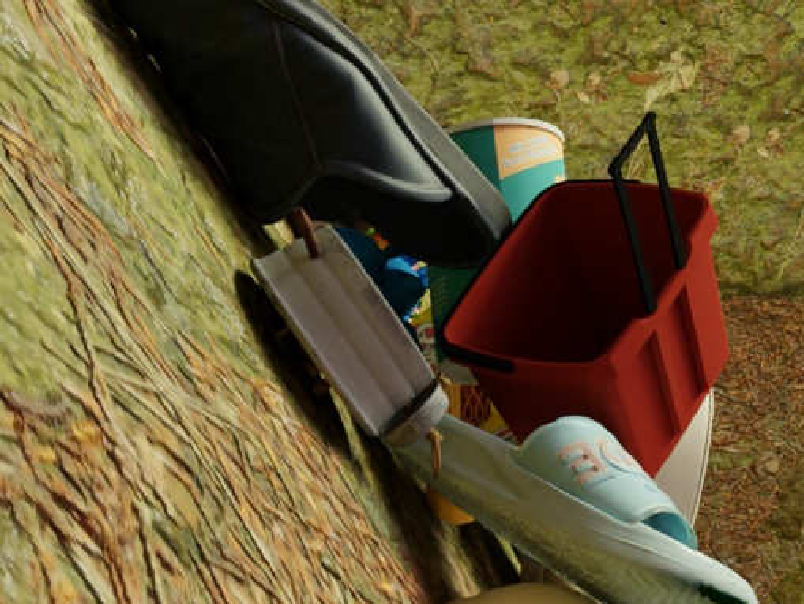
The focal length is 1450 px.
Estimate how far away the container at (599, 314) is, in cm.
78.4
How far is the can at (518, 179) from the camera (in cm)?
92.5
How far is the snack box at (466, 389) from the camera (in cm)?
106.5
